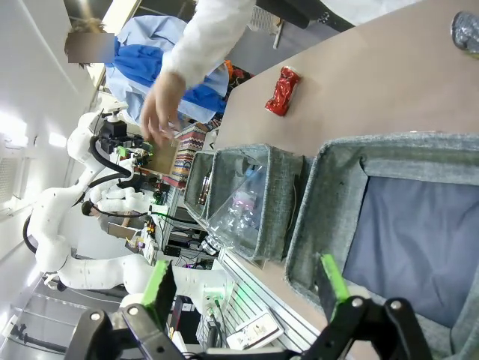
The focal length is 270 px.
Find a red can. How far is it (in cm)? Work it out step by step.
Location: (278, 104)
Edges: (275, 87), (292, 94)
Size in pixels = √((292 − 275)² + (94 − 87)²) = 18 px
True size ≈ 4.5 cm
Distance from the camera = focal length × true size ÷ size in pixels = 270 × 4.5 ÷ 18 = 67.5 cm
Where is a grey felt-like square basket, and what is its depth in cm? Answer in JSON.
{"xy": [443, 160], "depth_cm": 26.1}
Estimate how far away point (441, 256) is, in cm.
24.3
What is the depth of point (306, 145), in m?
0.56
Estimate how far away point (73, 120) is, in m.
4.47
